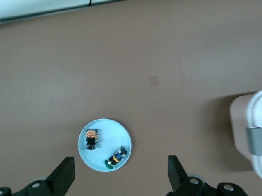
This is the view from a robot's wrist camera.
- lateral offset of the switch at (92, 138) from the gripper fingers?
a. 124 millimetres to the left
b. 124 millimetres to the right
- a
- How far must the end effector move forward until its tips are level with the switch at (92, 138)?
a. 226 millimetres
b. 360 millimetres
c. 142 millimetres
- b
